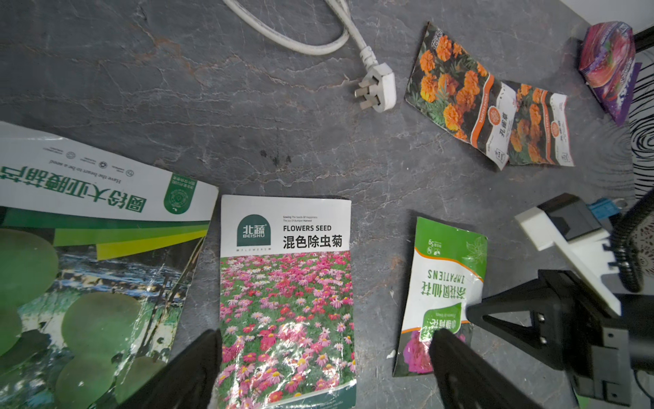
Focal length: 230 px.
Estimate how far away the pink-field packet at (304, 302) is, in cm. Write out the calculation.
Real size ≈ 10.8 cm
Edge pixels: (220, 301), (352, 304)
Size in the image = √((352 − 220)² + (304 − 301)²) = 132 px
Distance from the camera = focal length × real size / size in the image = 230 × 10.8 / 132 = 18.8 cm
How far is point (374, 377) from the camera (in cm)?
21.2
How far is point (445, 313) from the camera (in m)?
0.247
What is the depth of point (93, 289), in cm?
13.8
